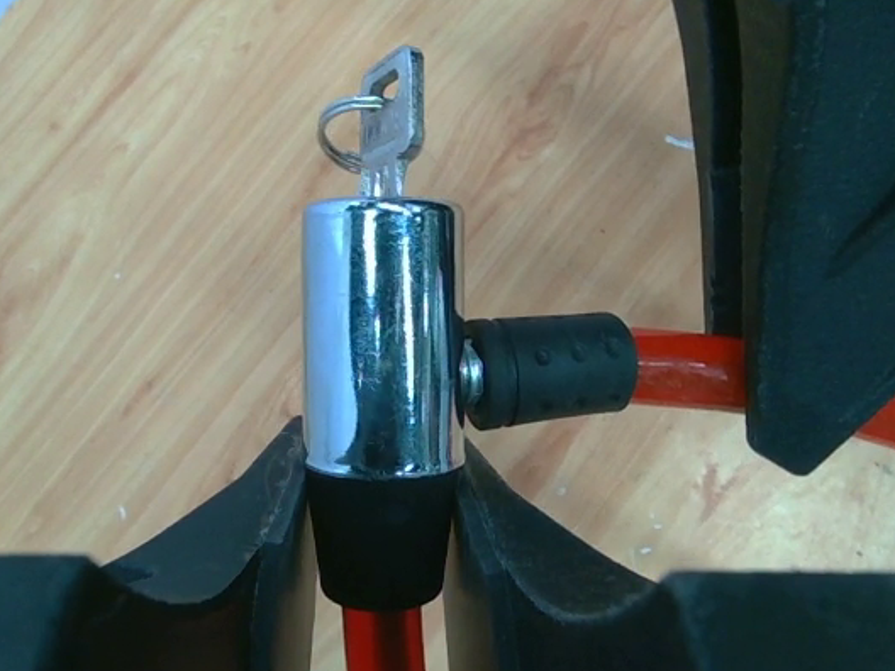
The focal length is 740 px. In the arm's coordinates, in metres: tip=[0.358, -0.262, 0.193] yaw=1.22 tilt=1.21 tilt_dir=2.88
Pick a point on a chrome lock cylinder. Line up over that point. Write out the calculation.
Chrome lock cylinder: at (382, 327)
Where the gripper would land: (384, 442)
Error right in the picture ≈ 0.012 m
Error up in the picture ≈ 0.007 m
Picture right, in the arm's axes = (cos(yaw), sin(yaw)) = (cos(1.22), sin(1.22)) = (0.344, 0.939)
Picture up, in the arm's axes = (-sin(yaw), cos(yaw)) = (-0.939, 0.344)
Move = error right × picture right + error up × picture up = 0.012 × (0.344, 0.939) + 0.007 × (-0.939, 0.344) = (-0.002, 0.014) m
Target = tip + move = (0.358, -0.262) + (-0.002, 0.014) = (0.356, -0.248) m
Distance to move = √((-0.002)² + 0.014²) = 0.014 m
Lined up before moving (within 0.02 m)? 0.014 < 0.02, so yes
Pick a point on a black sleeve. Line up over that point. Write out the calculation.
Black sleeve: at (546, 370)
Where the gripper would land: (384, 442)
Error right in the picture ≈ 0.034 m
Error up in the picture ≈ 0.004 m
Picture right, in the arm's axes = (cos(yaw), sin(yaw)) = (cos(1.22), sin(1.22)) = (0.344, 0.939)
Picture up, in the arm's axes = (-sin(yaw), cos(yaw)) = (-0.939, 0.344)
Move = error right × picture right + error up × picture up = 0.034 × (0.344, 0.939) + 0.004 × (-0.939, 0.344) = (0.008, 0.033) m
Target = tip + move = (0.358, -0.262) + (0.008, 0.033) = (0.366, -0.229) m
Distance to move = √(0.008² + 0.033²) = 0.034 m
Lined up before moving (within 0.02 m)? 0.034 ≥ 0.02, so no
